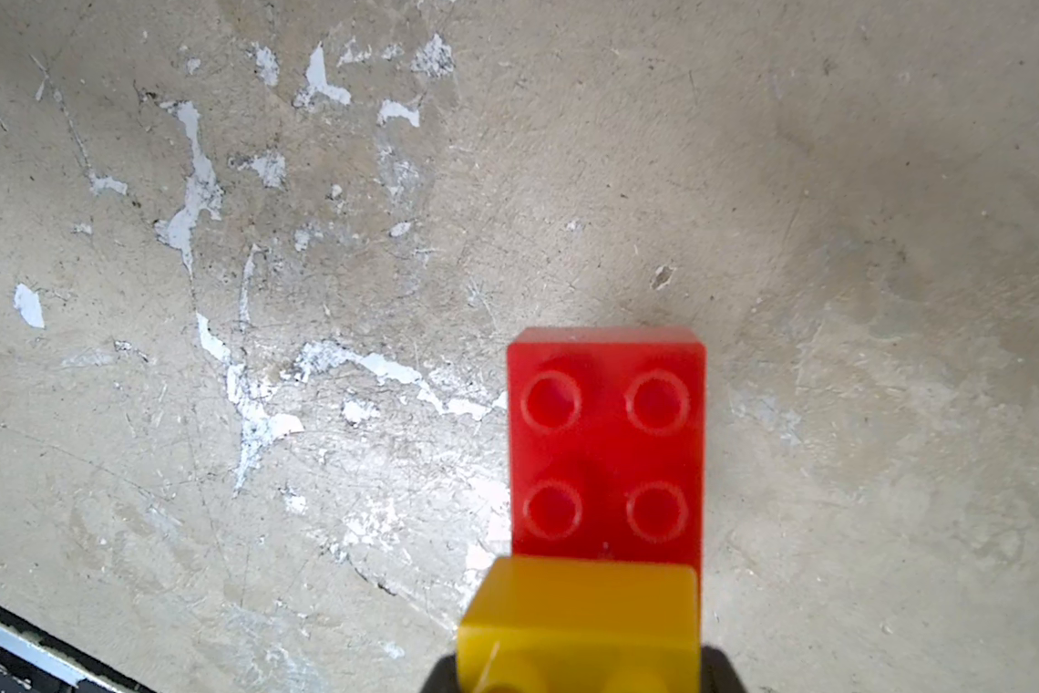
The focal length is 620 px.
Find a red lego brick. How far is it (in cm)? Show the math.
Position in the image: (604, 387)
Endpoints: (510, 448), (703, 451)
Span in the image = sqrt((703 - 510)**2 + (451 - 448)**2) = 193 px
True span ~ 3.1 cm
Distance from the camera = focal length * true span / span in the image = 620 * 3.1 / 193 = 10.0 cm
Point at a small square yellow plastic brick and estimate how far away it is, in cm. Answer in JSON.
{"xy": [580, 634], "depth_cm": 8.0}
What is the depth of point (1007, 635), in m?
0.235
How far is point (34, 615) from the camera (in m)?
0.272
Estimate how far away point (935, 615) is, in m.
0.237
